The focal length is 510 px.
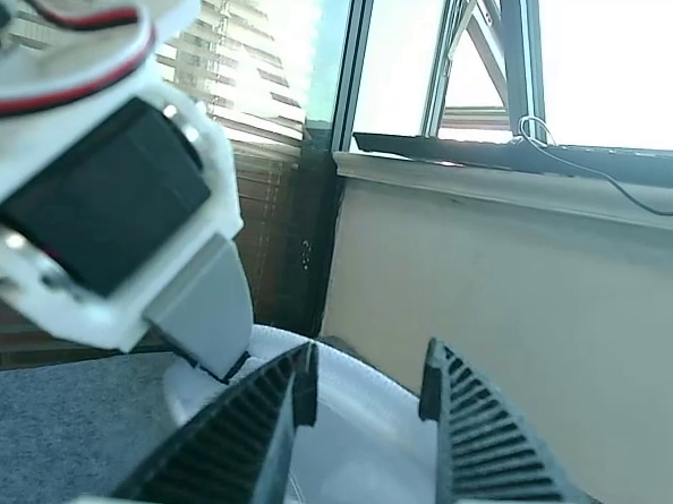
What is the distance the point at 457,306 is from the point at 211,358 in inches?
17.68

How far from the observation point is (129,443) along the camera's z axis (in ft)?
1.379

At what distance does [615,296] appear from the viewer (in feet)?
1.386

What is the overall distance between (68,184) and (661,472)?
469 millimetres

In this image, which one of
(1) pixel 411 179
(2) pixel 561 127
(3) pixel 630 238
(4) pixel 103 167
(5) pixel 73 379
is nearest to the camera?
(4) pixel 103 167

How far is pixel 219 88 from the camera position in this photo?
63.1 cm

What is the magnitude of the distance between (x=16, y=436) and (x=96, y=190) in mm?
402

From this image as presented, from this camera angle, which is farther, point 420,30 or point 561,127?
point 561,127

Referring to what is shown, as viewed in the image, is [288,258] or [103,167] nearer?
[103,167]

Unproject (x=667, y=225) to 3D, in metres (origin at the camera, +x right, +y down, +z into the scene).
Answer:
(0.239, -0.019, 0.361)

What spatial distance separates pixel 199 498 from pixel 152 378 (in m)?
0.501

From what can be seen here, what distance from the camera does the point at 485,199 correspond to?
49.5 cm

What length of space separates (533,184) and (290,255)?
0.373 meters

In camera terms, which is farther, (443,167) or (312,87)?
(312,87)

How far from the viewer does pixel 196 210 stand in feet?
0.372

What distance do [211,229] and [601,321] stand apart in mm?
411

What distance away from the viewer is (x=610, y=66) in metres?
0.760

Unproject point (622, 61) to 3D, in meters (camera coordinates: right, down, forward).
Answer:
(0.422, -0.281, 0.744)

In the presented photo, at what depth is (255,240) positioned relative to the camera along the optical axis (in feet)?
2.282

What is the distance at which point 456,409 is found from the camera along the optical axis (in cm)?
10.0

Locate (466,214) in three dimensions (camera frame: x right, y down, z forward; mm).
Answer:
(140, -40, 544)

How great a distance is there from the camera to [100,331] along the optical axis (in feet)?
0.342

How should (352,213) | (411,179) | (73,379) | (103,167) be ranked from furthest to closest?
(352,213) > (411,179) > (73,379) > (103,167)
